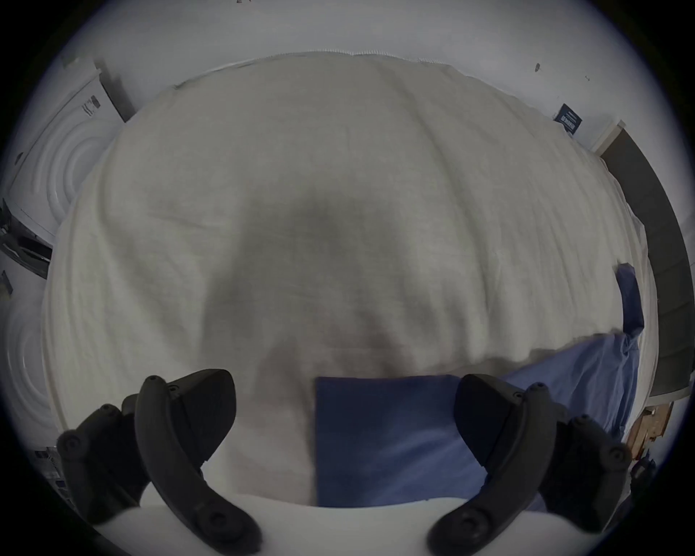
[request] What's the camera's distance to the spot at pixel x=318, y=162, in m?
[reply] 0.141 meters
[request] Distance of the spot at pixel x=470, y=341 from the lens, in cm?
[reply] 10.5 centimeters
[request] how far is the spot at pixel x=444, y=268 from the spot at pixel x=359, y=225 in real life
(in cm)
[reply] 5.9 centimeters
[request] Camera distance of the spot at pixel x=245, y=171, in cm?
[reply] 13.8 centimeters
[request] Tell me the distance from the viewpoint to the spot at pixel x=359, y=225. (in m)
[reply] 0.124 meters
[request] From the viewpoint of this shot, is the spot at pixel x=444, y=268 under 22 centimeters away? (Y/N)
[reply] Y
